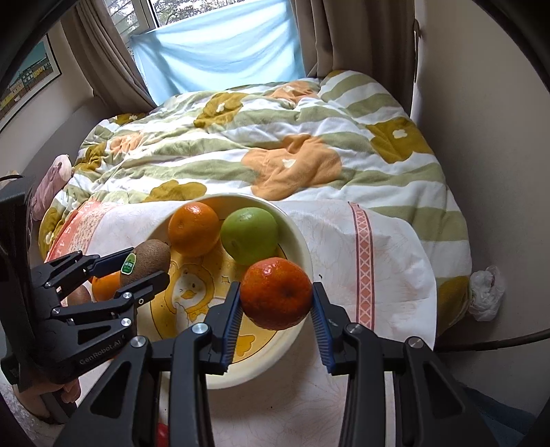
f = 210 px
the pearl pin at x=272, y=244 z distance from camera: Not in view
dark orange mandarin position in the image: x=275, y=293
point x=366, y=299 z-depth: 177 millimetres
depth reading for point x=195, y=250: 198 millimetres
